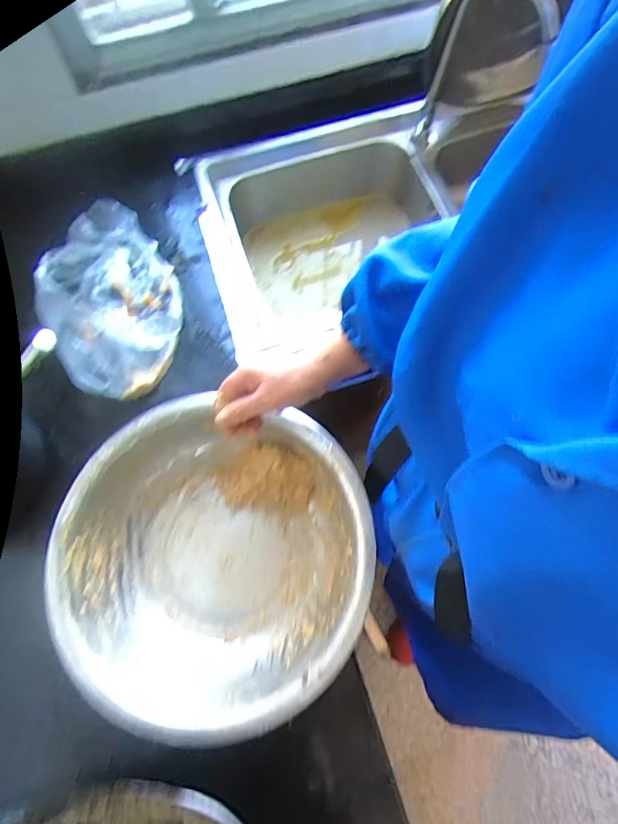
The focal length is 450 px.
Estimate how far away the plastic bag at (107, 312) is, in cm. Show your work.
Opposite edges: (107, 199), (109, 398)
Actual size ≈ 29.8 cm
Size in the image = sqrt((109 - 107)^2 + (398 - 199)^2) = 199 px
Distance from the camera = focal length * actual size / size in the image = 450 * 29.8 / 199 = 67.4 cm
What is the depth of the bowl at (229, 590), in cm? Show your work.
Opposite edges: (209, 391), (209, 746)
Actual size ≈ 44.0 cm
Size in the image = 746 - 391 = 355 px
Distance from the camera = focal length * actual size / size in the image = 450 * 44.0 / 355 = 55.8 cm
